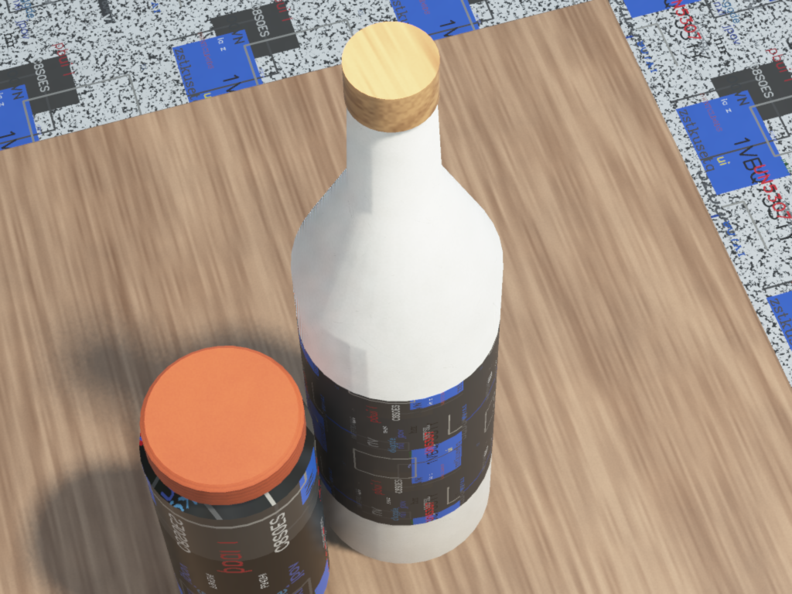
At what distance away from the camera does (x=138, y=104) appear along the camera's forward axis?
6.171 ft

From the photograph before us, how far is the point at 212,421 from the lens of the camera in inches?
26.93

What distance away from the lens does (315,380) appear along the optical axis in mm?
707

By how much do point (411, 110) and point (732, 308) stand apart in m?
0.34

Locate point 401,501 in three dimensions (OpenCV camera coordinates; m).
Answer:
(0.002, 0.082, 0.760)

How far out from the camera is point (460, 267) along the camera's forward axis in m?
0.65

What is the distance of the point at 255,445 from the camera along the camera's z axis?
67.9 cm

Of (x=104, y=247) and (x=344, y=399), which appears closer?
(x=344, y=399)

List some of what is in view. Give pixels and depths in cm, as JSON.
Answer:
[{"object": "jar", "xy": [234, 475], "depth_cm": 67.3}]

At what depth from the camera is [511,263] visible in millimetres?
892

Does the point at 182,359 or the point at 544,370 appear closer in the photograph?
the point at 182,359

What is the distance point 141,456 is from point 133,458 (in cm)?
14.6

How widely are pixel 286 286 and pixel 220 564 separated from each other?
0.648 ft

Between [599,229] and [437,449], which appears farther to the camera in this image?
[599,229]

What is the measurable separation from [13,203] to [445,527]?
27.9cm

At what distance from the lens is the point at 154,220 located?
907 millimetres

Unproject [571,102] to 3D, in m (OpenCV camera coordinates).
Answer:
(0.088, -0.097, 0.940)

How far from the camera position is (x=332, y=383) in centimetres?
69.2
